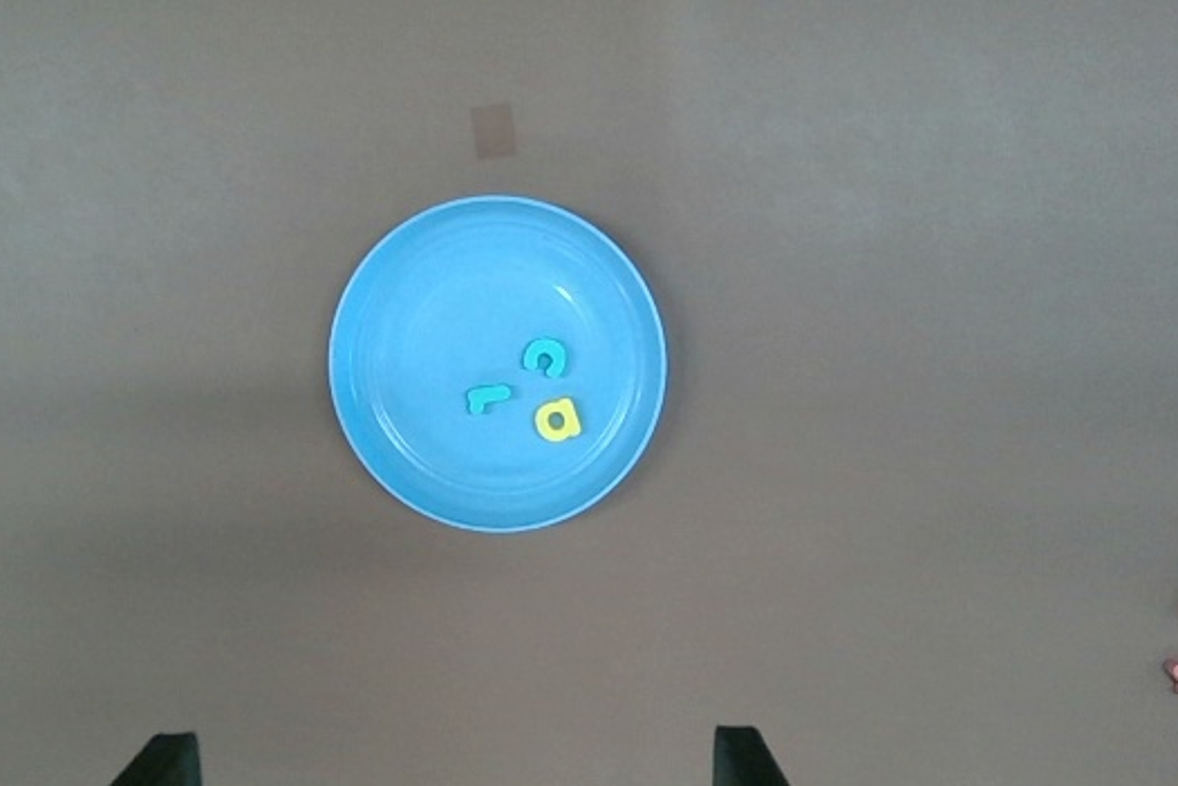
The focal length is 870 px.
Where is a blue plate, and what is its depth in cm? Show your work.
Location: (498, 334)
Edges: (330, 365), (666, 365)
Size in pixels = 666 - 330 = 336 px
True size ≈ 19.7 cm
Depth = focal length × true size / size in pixels = 870 × 19.7 / 336 = 51.0 cm
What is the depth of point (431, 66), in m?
0.50
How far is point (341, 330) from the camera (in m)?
0.51
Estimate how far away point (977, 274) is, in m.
0.50
